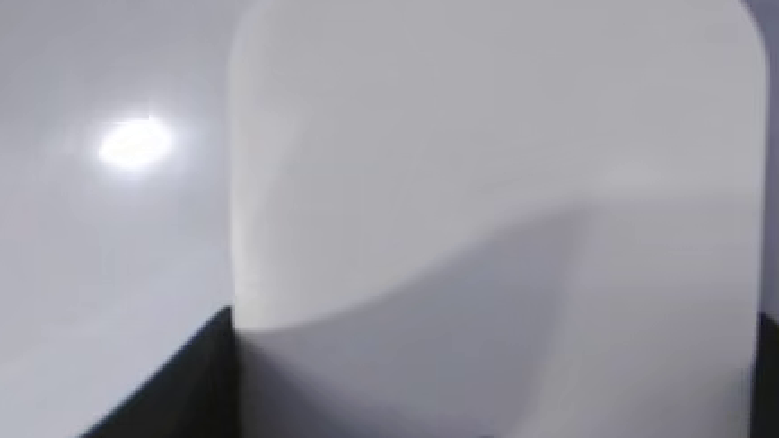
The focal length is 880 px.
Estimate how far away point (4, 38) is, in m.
0.155
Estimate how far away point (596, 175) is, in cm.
10.0
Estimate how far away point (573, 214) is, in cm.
10.0
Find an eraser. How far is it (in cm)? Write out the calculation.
Position in the image: (494, 230)
Edge pixels: (234, 292), (758, 292)
Apparent size = 758 − 234 = 524 px
Actual size ≈ 6.1 cm
Distance from the camera = focal length × actual size ÷ apparent size = 880 × 6.1 ÷ 524 = 10.2 cm
